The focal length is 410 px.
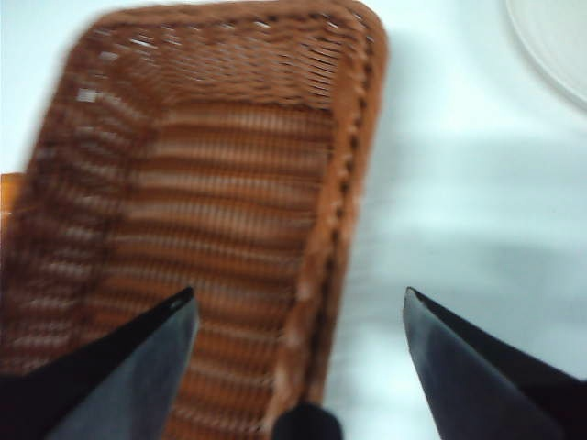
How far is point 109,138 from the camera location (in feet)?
0.90

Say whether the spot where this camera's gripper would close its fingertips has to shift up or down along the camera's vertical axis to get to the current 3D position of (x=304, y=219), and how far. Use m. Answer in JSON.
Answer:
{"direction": "up", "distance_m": 0.029}

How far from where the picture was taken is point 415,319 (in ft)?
0.39

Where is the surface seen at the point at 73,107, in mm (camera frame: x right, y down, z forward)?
(-138, -68, 253)

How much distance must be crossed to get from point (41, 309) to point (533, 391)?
25.6cm

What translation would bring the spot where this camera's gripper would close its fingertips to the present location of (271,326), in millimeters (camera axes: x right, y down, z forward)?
(-18, 34, 119)

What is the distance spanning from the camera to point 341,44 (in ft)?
0.71

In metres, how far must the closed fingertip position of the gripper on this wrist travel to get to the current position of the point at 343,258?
0.07

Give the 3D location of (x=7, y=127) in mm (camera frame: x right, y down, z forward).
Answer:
(-243, -75, 343)

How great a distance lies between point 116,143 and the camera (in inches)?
10.89

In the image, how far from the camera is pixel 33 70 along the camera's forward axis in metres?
0.35

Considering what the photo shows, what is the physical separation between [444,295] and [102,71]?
0.25m

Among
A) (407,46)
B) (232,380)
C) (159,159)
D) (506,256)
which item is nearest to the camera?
(506,256)

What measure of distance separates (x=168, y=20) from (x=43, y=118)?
3.66 inches

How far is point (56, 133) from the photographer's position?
0.809 ft

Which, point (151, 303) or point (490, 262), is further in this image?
point (151, 303)

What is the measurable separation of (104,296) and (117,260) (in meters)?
0.02

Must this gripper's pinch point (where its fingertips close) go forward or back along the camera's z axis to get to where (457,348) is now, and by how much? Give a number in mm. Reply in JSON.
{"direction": "back", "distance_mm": 26}

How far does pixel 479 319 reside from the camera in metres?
0.21

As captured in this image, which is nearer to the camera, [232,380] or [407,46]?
[232,380]

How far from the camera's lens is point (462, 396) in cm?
9.6

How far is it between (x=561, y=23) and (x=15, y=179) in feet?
1.16

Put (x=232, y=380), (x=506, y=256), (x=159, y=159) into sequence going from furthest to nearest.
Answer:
(x=159, y=159), (x=232, y=380), (x=506, y=256)

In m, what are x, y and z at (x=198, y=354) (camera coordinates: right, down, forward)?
(-0.061, 0.081, 0.249)

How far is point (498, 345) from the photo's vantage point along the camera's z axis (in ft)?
0.31

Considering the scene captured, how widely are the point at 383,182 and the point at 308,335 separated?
10.7cm

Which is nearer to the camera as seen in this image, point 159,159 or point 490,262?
point 490,262
